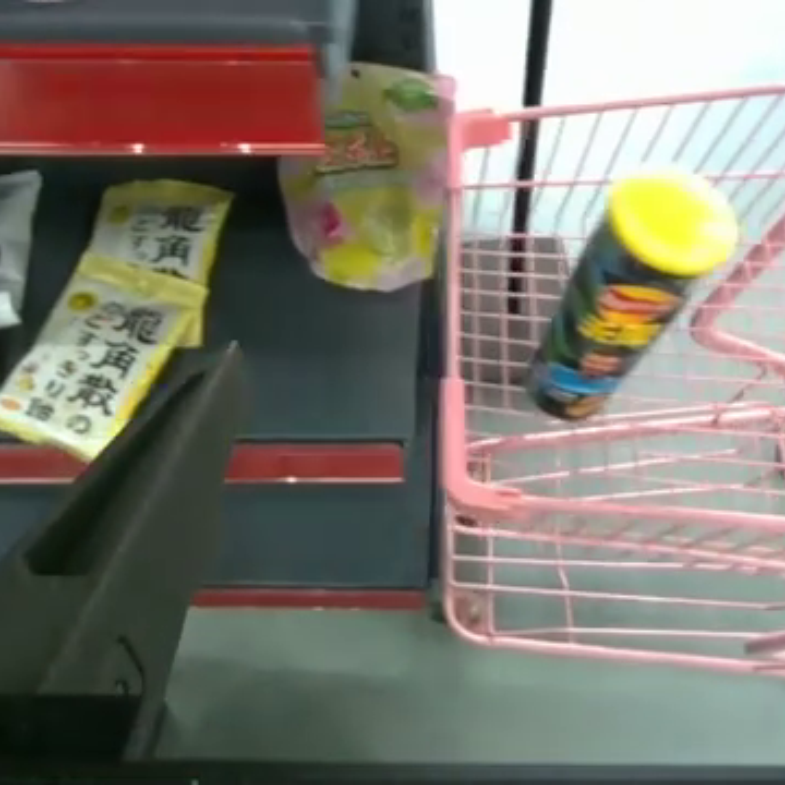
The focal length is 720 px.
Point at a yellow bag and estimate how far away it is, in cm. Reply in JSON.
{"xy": [79, 382], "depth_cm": 64.0}
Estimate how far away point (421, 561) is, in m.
0.985
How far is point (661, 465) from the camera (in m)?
1.144
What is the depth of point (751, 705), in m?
1.039
